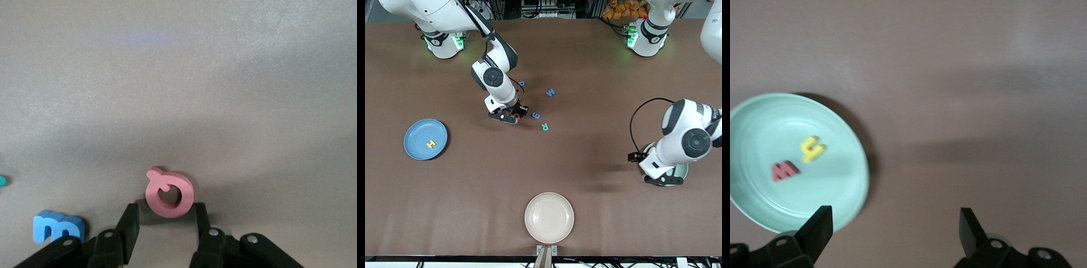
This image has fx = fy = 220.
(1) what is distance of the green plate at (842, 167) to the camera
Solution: 295 mm, roughly.
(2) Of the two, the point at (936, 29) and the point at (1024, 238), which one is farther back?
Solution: The point at (1024, 238) is further away.
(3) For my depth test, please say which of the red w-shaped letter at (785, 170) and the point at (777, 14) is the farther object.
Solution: The red w-shaped letter at (785, 170), by depth.
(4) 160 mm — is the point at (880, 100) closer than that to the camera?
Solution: no
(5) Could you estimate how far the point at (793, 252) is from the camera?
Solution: 97 mm, roughly.
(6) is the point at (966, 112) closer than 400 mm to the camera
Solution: yes
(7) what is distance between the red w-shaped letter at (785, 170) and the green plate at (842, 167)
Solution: Close to 78 mm.
